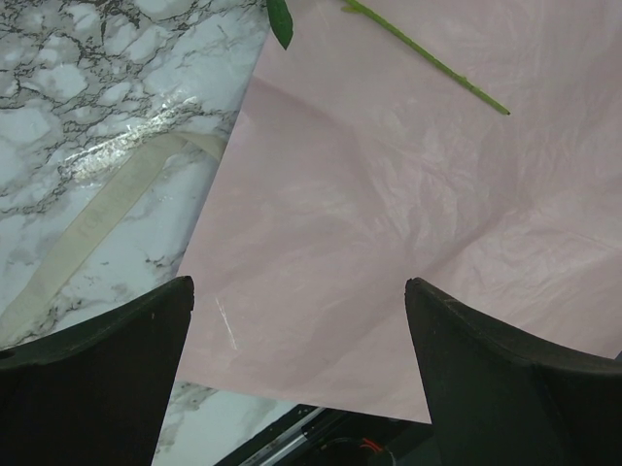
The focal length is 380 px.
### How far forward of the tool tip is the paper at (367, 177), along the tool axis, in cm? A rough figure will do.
19 cm

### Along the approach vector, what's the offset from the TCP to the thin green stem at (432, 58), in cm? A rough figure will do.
25 cm

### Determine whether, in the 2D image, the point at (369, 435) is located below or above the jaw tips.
below

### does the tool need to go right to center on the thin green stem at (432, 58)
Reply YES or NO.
YES

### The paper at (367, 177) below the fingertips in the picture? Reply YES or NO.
NO

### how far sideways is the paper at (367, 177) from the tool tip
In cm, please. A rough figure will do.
6 cm to the right

